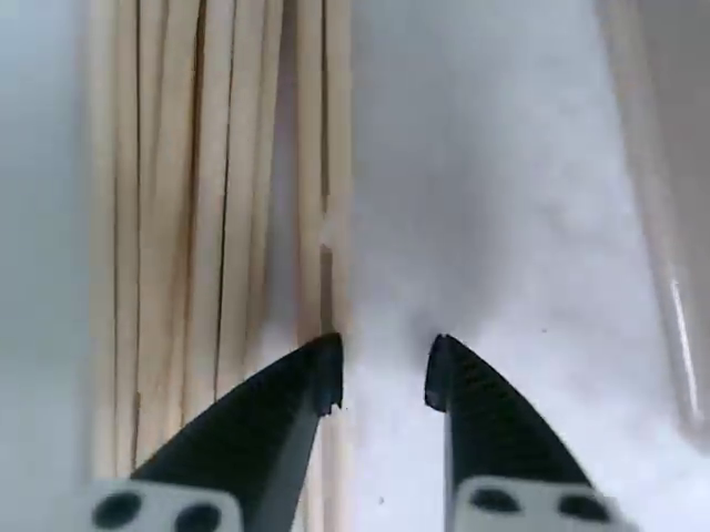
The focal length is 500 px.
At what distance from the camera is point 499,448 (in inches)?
3.49

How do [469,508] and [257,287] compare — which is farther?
[257,287]

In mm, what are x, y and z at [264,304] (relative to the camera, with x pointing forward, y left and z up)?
(128, 26, -10)

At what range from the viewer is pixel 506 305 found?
13.0cm

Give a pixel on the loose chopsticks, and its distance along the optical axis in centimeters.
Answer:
[201, 166], 11.4 centimeters

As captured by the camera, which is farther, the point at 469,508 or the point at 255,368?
the point at 255,368

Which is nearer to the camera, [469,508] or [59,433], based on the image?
[469,508]

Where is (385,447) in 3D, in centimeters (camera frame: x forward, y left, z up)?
(14.0, -0.6, -5.1)

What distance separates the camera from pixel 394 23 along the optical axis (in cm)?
10.9

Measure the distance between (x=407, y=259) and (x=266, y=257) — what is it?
1.39 inches

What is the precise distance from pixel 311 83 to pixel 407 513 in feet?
0.396

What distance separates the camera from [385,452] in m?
0.140

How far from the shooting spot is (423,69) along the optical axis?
0.112 m

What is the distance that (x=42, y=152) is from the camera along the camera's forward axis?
113mm

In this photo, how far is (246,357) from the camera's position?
129 mm

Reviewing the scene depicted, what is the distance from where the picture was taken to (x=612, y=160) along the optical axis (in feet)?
0.395

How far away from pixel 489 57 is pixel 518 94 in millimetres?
11

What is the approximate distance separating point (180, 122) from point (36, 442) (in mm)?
94
